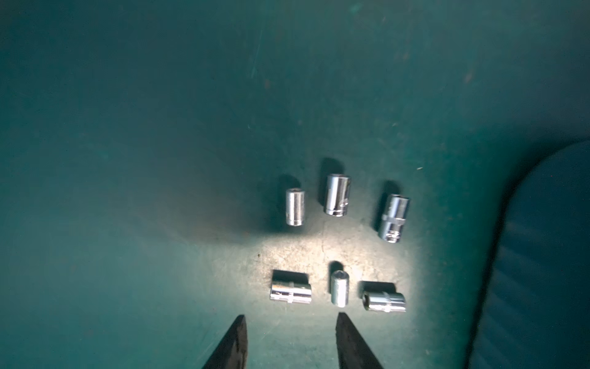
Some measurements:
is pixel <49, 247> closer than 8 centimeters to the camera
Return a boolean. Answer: false
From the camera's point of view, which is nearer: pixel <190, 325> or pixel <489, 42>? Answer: Pixel <489, 42>, by the look of it.
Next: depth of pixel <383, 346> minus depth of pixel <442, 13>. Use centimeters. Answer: Around 5.2 centimeters deeper.
